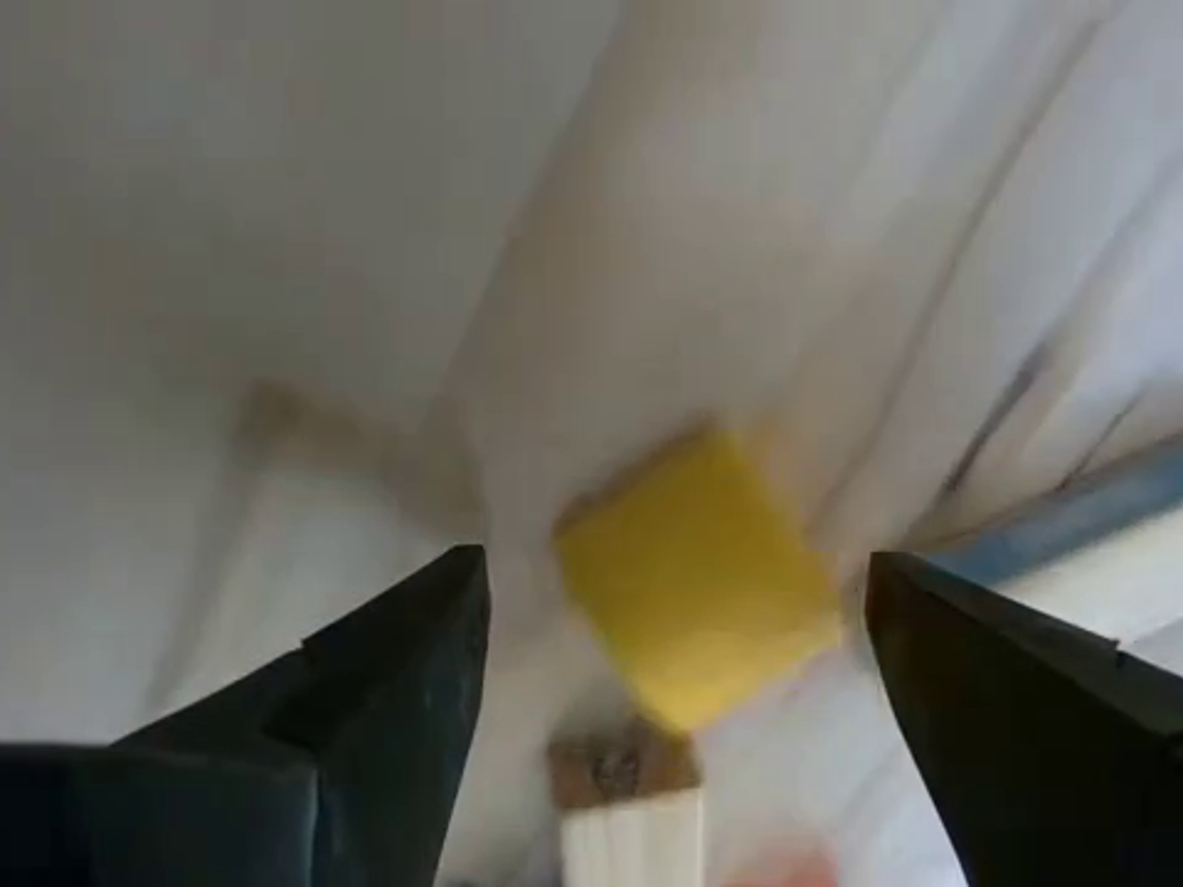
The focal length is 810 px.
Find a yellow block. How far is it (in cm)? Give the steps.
Location: (693, 575)
Opposite edges: (626, 473), (766, 686)
Apparent size = √((766 - 626)² + (686 - 473)²) = 255 px
Actual size ≈ 3.4 cm
Distance from the camera = focal length × actual size / apparent size = 810 × 3.4 / 255 = 10.8 cm
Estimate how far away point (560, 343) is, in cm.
10.2
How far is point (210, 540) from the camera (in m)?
0.104
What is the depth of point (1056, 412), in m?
0.126
